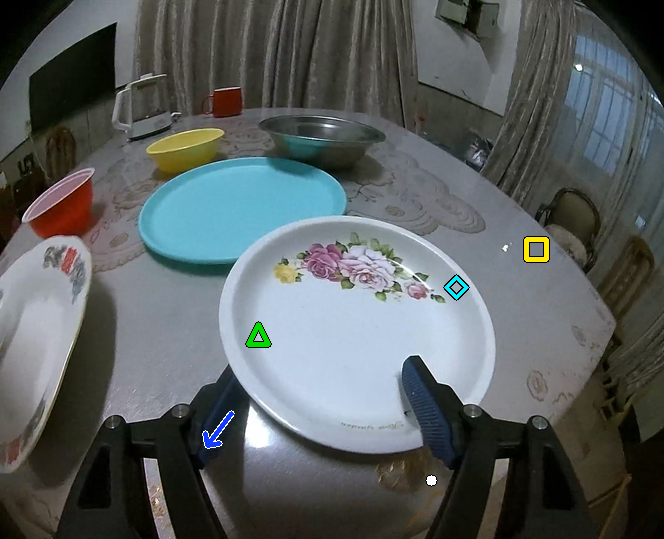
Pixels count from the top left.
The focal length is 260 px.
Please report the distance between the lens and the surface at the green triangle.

12.7 cm

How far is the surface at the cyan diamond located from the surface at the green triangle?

12.6 cm

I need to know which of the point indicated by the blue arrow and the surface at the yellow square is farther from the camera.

the surface at the yellow square

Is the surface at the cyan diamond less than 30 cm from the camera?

yes

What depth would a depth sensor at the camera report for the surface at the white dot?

9.1 cm

